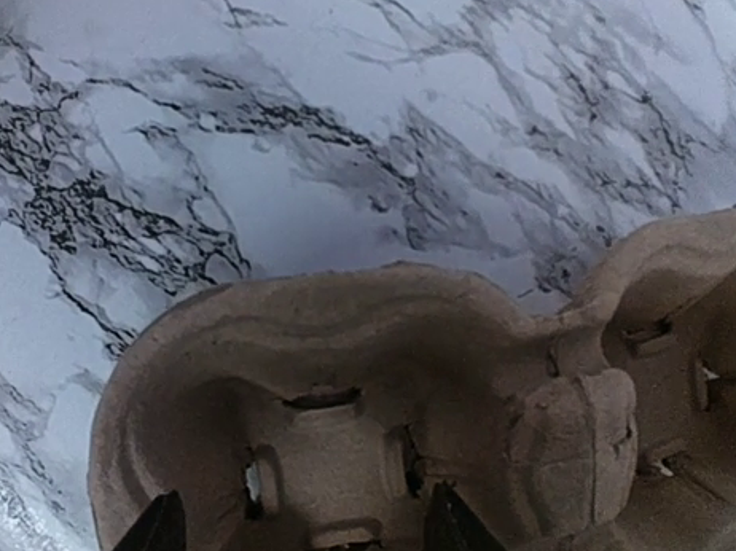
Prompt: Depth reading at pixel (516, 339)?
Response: 122 millimeters.

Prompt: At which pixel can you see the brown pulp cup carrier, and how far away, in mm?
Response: (440, 390), 144 millimeters

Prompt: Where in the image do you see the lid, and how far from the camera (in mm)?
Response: Not found.

